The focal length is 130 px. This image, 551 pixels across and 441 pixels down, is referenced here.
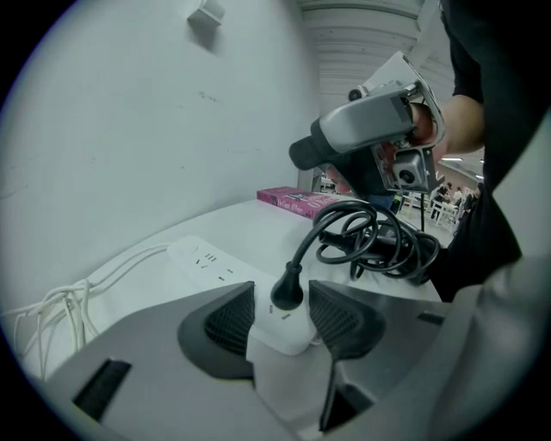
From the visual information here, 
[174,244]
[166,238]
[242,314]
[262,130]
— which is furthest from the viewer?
[262,130]

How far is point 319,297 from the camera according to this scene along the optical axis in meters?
0.080

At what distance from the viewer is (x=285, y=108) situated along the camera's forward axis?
24.94 inches

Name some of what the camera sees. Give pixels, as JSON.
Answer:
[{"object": "black cord", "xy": [379, 242]}]

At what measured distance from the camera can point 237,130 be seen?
1.232ft

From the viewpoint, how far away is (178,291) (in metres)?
0.126

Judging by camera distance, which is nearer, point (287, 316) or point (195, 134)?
point (287, 316)

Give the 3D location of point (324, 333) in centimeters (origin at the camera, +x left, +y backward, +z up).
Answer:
(-3.2, -6.9, -7.7)

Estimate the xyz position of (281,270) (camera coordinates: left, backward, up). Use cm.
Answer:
(-0.6, -17.8, -7.1)

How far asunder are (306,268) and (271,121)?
2.176 ft

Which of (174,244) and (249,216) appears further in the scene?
(249,216)

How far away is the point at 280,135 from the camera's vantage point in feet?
2.170

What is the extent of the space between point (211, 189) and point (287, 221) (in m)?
0.238

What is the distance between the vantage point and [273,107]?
52.2 cm

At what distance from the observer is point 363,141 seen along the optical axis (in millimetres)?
58

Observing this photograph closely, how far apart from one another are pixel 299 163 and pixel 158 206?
298 mm

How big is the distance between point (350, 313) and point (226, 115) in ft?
1.599

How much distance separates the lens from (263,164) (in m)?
0.581
